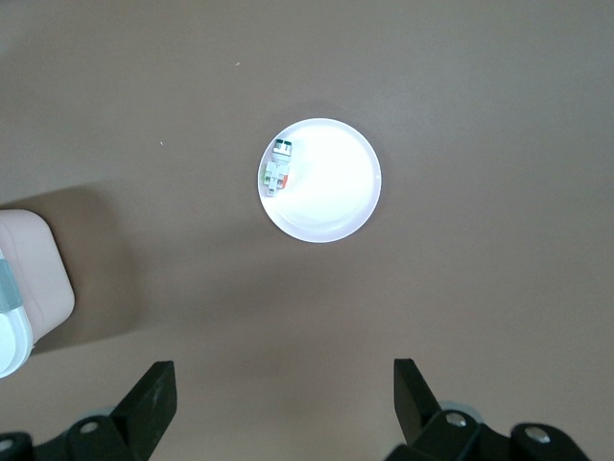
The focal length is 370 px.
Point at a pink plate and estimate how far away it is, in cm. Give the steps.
Pixel: (335, 198)
Edges: (319, 118), (319, 242)
Size in the image = 242 − 118 = 124 px
Real size ≈ 18.7 cm
Distance from the camera = focal length × real size / size in the image = 370 × 18.7 / 124 = 55.8 cm
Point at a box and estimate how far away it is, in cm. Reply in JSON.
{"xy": [29, 279], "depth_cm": 51.8}
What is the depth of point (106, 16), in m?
0.55
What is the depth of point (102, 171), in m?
0.59
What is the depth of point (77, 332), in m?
0.64
